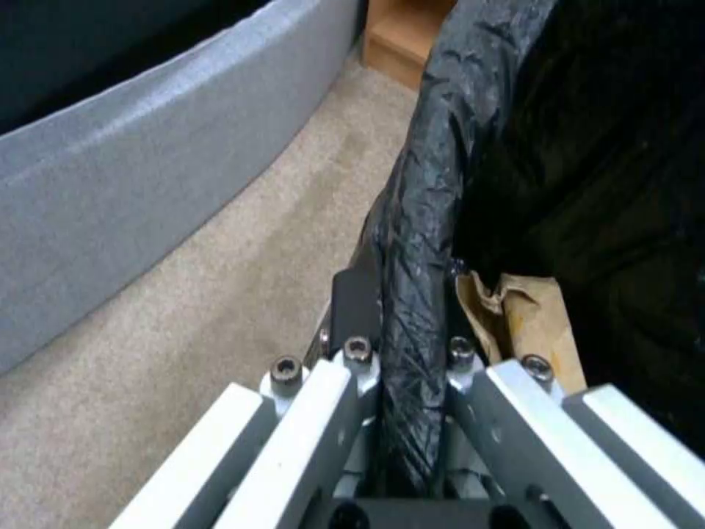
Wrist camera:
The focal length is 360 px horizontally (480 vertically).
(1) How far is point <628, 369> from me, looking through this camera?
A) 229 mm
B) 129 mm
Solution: A
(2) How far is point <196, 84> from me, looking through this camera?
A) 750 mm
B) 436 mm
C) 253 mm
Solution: B
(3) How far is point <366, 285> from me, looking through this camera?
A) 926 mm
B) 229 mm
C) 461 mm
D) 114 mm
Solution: D
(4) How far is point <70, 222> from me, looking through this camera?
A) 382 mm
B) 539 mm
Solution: A
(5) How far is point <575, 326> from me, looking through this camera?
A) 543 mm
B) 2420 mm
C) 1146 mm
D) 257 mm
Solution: D
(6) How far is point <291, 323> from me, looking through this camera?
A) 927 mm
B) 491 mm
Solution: B
